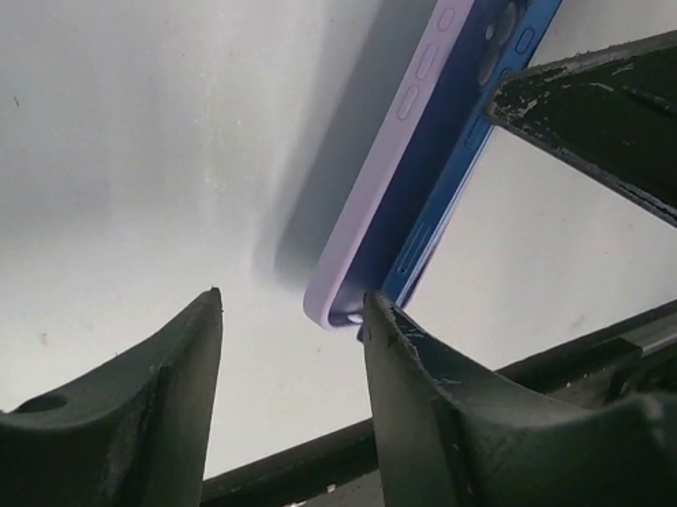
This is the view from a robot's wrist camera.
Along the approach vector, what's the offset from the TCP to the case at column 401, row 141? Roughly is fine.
~62 millimeters
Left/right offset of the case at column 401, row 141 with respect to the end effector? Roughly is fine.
right: 39 millimeters
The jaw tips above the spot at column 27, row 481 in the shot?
yes
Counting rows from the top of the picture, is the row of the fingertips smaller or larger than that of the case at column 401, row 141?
larger
